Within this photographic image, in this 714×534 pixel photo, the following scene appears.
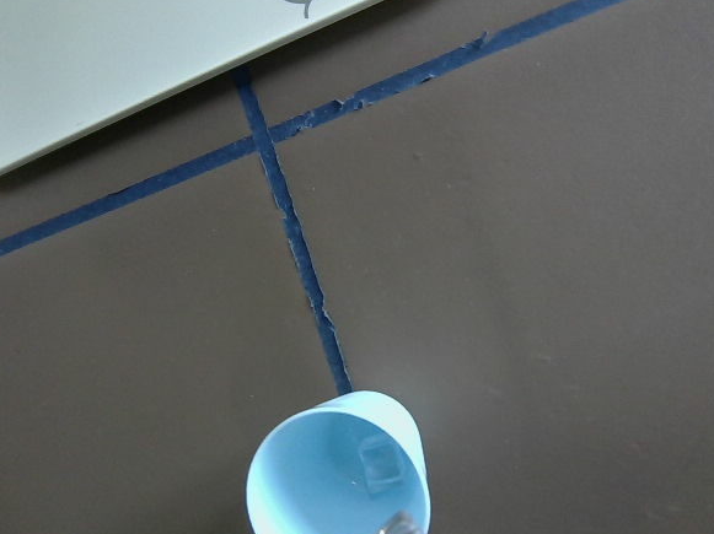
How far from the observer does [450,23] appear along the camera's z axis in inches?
11.94

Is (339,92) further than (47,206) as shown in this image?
No

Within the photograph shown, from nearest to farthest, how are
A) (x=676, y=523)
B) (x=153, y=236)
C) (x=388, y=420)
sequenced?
1. (x=388, y=420)
2. (x=676, y=523)
3. (x=153, y=236)

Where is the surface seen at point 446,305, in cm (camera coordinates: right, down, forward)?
(4.8, 2.0, 30.4)

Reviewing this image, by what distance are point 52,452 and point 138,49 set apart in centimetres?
25.2

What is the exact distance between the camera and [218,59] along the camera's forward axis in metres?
0.32

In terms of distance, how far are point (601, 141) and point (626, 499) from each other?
0.596ft

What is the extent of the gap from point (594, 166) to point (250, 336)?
8.13 inches

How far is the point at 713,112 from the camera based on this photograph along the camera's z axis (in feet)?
0.91

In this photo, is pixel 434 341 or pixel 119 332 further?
pixel 119 332

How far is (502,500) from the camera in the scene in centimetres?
29.8

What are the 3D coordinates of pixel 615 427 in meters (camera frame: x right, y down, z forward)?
(0.131, 0.082, 0.287)

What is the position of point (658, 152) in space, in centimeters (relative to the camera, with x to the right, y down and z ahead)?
(15.0, -5.7, 28.3)

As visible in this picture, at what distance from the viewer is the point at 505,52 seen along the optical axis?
298mm

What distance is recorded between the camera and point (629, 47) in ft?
0.94

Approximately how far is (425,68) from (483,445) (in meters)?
0.20

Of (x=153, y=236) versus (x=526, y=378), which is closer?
(x=526, y=378)

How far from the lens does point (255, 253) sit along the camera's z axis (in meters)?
0.33

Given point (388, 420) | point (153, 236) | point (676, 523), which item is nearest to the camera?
point (388, 420)

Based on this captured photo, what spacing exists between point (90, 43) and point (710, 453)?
409mm

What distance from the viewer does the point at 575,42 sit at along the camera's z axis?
291mm

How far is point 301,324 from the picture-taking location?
0.32m

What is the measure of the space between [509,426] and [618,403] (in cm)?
5.6
